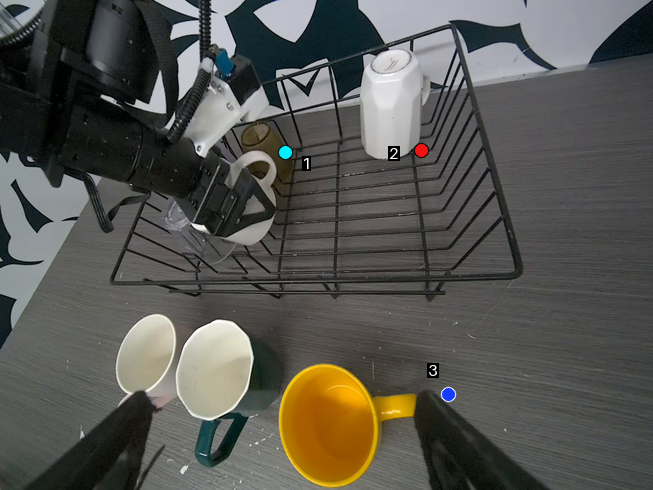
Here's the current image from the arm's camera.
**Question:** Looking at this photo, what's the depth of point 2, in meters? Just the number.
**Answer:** 0.454

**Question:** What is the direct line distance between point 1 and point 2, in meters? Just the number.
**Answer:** 0.213

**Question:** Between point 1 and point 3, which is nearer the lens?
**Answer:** point 3

